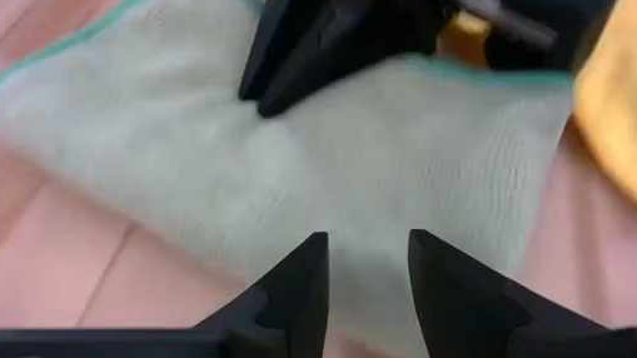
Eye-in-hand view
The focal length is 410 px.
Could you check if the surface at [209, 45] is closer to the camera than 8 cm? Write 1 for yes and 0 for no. 0
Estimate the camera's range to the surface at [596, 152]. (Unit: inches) Roughly 6.4 in.
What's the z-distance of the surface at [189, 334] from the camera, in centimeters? Roughly 3.6 cm.
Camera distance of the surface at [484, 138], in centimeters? Roughly 15.7 cm.
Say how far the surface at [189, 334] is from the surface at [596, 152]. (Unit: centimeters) Roughly 18.0 cm.
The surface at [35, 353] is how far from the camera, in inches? Roughly 1.4 in.
